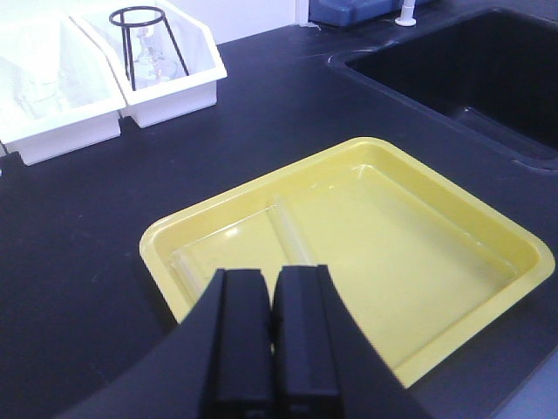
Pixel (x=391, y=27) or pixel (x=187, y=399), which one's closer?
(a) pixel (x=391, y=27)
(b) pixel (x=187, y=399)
b
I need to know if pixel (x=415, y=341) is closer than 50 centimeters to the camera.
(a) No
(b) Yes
b
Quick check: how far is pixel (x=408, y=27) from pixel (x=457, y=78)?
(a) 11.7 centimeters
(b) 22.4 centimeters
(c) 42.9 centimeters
b
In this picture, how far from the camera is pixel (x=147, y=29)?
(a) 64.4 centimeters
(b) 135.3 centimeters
a
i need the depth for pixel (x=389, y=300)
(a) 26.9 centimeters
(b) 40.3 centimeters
b
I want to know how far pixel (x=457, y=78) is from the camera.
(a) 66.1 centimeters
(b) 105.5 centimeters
b
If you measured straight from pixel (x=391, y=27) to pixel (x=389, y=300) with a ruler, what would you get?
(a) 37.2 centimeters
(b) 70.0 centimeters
b
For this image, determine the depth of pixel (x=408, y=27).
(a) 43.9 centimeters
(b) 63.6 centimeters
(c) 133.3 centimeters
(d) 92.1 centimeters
d
